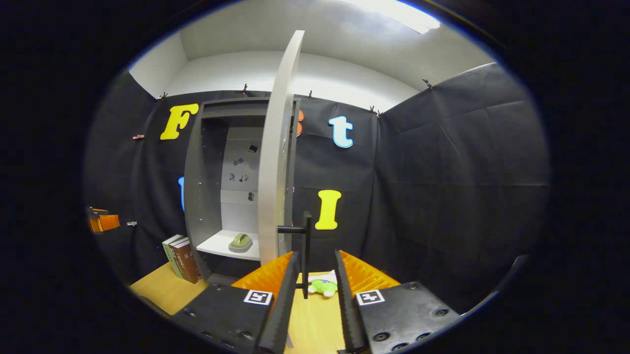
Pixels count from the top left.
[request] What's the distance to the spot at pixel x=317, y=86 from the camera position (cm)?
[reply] 121
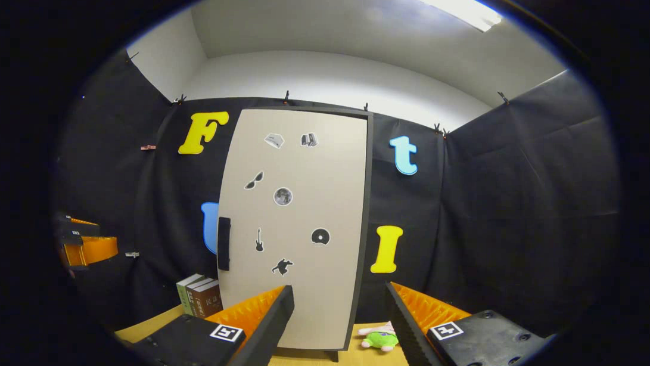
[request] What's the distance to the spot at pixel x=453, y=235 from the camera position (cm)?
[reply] 78
